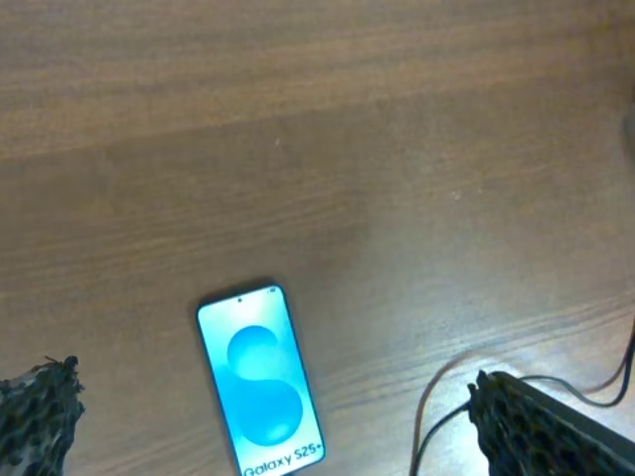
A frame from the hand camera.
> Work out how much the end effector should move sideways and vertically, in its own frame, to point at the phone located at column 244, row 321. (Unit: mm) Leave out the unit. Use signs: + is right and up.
[-32, -143]
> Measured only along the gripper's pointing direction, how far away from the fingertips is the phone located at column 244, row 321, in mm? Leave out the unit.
214
